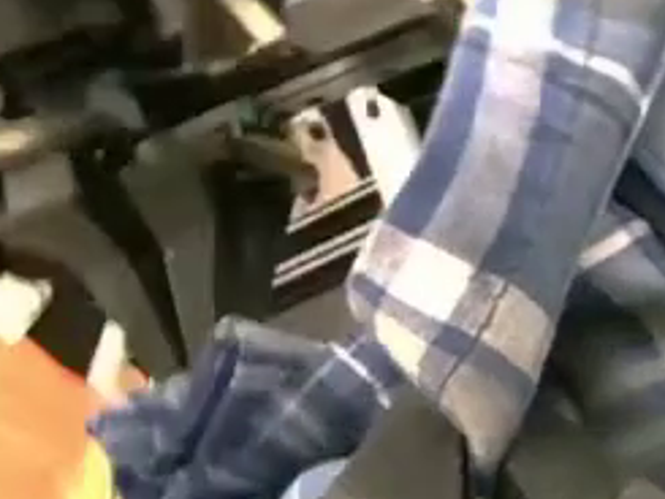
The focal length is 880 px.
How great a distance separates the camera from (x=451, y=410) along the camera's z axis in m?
0.085

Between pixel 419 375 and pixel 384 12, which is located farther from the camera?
pixel 384 12

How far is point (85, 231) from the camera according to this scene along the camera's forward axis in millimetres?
229

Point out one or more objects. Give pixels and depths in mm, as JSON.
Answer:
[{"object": "plaid", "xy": [503, 188], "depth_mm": 93}]

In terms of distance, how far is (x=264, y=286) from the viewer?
0.244 metres

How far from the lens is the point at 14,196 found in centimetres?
23.3

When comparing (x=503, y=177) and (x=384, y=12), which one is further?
(x=384, y=12)

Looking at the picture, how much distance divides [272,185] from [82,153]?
0.050 metres

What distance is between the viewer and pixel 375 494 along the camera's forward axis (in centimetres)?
6.9

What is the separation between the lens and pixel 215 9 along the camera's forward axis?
0.767 ft

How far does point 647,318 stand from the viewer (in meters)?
0.114

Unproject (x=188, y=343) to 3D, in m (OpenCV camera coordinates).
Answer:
(-0.037, 0.024, 0.227)

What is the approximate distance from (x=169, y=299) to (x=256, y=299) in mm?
24

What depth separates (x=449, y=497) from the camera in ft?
0.227

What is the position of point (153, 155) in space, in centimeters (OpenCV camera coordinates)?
(-4.5, -2.4, 22.6)

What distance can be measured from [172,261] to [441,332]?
0.146 meters

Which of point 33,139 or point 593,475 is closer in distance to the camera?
point 593,475

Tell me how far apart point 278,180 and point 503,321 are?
0.514 feet
